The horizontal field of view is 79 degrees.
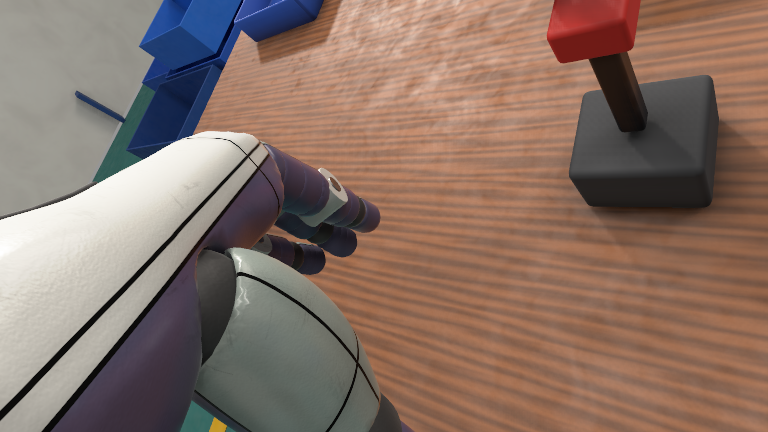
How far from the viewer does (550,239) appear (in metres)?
0.548

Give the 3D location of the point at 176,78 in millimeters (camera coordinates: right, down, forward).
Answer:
(-1332, -882, 2989)

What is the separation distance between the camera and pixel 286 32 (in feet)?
4.012

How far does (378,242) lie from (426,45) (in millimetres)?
382

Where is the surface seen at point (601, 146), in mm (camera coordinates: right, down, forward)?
(222, -71, 476)

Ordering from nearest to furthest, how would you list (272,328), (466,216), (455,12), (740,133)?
(272,328) < (740,133) < (466,216) < (455,12)

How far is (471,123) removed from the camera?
2.292 ft

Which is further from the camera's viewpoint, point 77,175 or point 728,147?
point 77,175

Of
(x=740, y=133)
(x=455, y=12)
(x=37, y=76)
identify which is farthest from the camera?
(x=37, y=76)

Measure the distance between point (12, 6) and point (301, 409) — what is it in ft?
17.129

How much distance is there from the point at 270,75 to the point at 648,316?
100.9cm

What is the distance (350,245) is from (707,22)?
56.7 centimetres

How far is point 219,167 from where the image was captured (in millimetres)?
101

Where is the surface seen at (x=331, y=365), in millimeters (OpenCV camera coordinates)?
(-10, 28, 86)

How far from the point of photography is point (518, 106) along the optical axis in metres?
0.658

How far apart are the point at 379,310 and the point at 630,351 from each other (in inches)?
12.59

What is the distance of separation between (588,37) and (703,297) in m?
0.271

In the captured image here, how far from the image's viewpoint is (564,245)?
21.05 inches

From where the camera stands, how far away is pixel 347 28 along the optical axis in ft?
3.410

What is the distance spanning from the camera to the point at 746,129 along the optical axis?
47.1 centimetres

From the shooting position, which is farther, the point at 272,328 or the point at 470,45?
the point at 470,45

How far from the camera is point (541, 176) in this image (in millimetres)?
590
